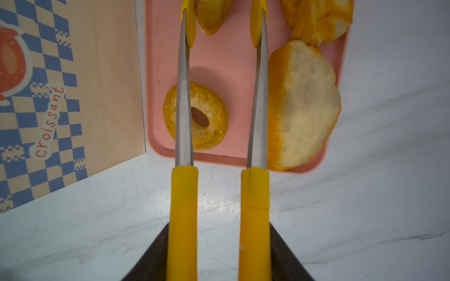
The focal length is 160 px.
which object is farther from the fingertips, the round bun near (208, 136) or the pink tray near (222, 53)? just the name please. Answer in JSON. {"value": "pink tray"}
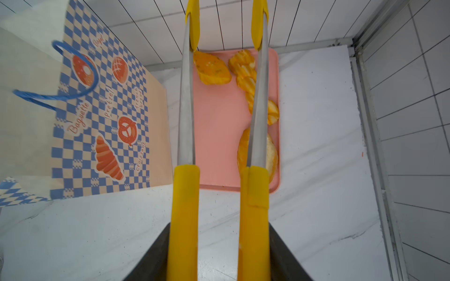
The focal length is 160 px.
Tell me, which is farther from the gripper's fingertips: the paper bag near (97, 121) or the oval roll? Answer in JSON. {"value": "oval roll"}
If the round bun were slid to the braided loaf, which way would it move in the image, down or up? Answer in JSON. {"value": "up"}
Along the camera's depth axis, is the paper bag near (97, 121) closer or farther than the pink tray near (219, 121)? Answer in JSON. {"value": "closer"}
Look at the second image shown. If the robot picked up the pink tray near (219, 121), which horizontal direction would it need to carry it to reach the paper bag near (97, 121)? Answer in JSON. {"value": "left"}
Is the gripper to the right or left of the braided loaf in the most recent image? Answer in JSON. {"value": "left"}
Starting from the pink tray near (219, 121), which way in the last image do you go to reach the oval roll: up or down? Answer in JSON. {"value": "up"}
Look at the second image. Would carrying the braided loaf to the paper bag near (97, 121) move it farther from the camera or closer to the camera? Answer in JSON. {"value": "closer"}
